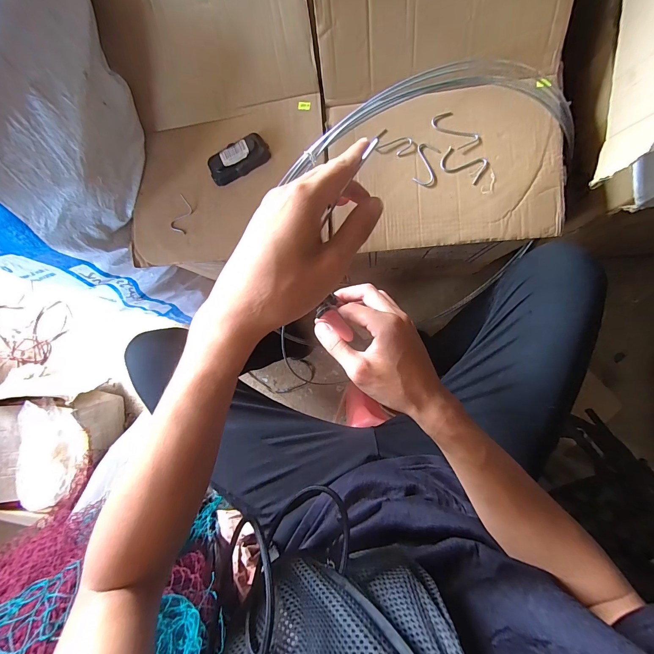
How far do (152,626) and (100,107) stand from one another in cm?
65.1

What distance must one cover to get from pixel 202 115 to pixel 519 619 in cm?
77.3

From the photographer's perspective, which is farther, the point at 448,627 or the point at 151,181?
the point at 151,181

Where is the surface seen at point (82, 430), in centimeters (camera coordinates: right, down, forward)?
(-75.5, 32.1, 98.8)

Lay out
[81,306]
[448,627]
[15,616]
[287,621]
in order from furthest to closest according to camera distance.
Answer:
[81,306] > [15,616] > [287,621] > [448,627]

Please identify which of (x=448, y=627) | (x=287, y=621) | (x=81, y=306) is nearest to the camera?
(x=448, y=627)

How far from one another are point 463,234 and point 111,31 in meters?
0.65

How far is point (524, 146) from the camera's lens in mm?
504

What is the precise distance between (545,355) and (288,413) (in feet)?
1.21

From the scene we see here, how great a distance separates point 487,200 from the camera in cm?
50.8

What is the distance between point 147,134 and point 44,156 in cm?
19.7

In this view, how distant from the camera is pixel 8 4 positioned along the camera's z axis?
1.175 ft

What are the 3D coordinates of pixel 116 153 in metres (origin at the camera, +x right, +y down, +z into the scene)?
(-0.354, -0.293, 0.538)

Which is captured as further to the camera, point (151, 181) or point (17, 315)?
point (17, 315)

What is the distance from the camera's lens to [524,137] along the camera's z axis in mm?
506

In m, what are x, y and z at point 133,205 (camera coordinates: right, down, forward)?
(-0.363, -0.228, 0.600)

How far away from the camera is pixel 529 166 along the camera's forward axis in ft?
1.64

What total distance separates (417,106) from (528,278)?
0.33 m

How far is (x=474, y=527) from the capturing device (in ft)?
1.07

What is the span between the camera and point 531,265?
0.48m

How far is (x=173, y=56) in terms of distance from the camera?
0.53m

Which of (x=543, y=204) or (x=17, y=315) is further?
(x=17, y=315)

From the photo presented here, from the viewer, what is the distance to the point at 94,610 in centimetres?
22.8
